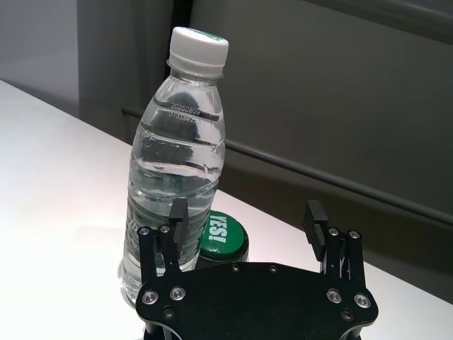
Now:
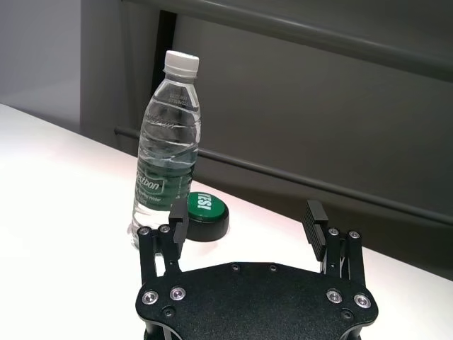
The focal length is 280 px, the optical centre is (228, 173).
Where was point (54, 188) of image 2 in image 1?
[36, 193]
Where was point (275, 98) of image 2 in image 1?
[307, 80]
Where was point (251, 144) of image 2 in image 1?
[274, 131]
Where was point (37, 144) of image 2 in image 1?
[25, 130]
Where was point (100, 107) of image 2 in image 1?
[103, 83]
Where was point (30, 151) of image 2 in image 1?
[14, 139]
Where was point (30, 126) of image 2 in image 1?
[19, 105]
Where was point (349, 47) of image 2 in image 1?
[415, 22]
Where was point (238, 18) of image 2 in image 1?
out of view
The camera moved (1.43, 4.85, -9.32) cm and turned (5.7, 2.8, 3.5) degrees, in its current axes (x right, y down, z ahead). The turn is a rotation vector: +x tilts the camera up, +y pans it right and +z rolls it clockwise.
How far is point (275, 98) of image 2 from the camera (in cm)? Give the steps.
Same point in image 1: (307, 80)
Lens distortion: small
Corrected for the turn = (307, 80) rotated by (-5.7, -2.8, -3.5) degrees = (286, 107)
Parallax in x = 286 - 275 = 11 px
Pixels from centre = 286 - 228 = 58 px
Depth = (focal length · move right - pixels from centre · move ahead) / parallax = (280 · 1.43 - 58 · (-9.32)) / 11 = (400.4 - (-540.56)) / 11 = 940.96 / 11 = 85.5 cm
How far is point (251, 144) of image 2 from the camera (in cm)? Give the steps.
Same point in image 1: (274, 131)
Lens distortion: small
Corrected for the turn = (274, 131) rotated by (-5.7, -2.8, -3.5) degrees = (258, 157)
Parallax in y = 157 - 144 = 13 px
Pixels from centre = 157 - 173 = -16 px
Depth = (focal length · move down - pixels from centre · move ahead) / parallax = (280 · 4.85 - (-16) · (-9.32)) / 13 = (1358 - 149.12) / 13 = 1208.88 / 13 = 93.0 cm
